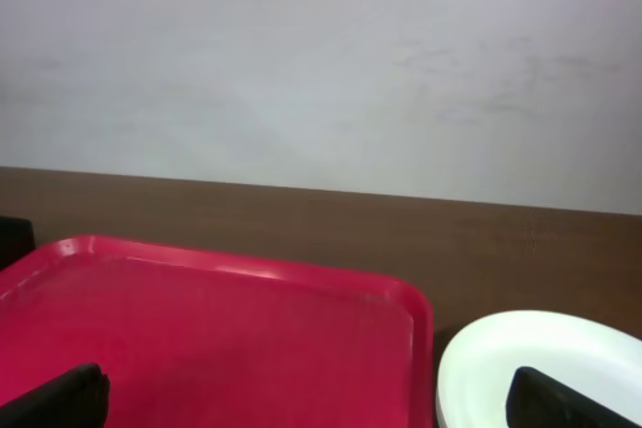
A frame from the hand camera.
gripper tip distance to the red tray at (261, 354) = 25 centimetres
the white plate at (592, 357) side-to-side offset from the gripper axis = Right by 22 centimetres
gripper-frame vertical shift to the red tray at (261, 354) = Down by 16 centimetres
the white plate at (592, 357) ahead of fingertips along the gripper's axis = 18 centimetres
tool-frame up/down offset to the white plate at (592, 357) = Down by 15 centimetres
